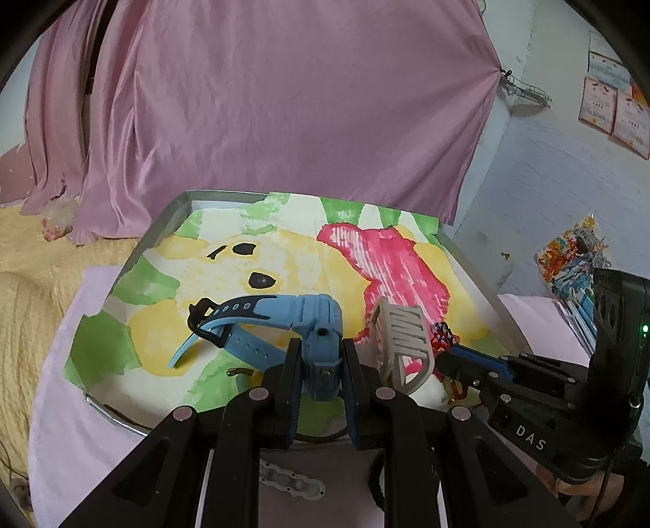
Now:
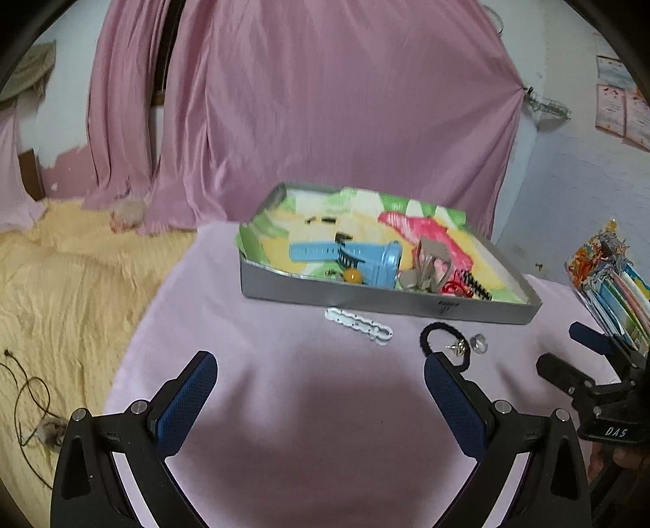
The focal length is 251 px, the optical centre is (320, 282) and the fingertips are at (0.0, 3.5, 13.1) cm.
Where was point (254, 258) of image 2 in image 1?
[106, 382]
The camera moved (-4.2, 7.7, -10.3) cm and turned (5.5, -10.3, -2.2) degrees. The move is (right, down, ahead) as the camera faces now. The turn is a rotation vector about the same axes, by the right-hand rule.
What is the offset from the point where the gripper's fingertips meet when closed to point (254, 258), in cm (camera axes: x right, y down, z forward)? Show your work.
Match in image 1: (106, 382)
Lens distortion: too large to triangulate
Depth by eye ≈ 21.3 cm
Right of the camera ≈ -5.8 cm
Down from the camera ≈ -2.1 cm
From the fingertips = (right, down, depth) − fingertips = (-5.8, -2.1, 21.3) − (0.0, 3.5, 13.1) = (-5.8, -5.6, 8.2) cm
Between the fingers? no
